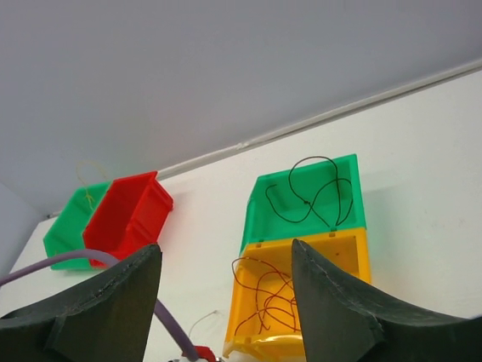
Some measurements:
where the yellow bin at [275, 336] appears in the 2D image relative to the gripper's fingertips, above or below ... below
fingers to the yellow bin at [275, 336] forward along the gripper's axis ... 33 mm
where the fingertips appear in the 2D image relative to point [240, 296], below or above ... above
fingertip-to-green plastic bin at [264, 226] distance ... 368 mm
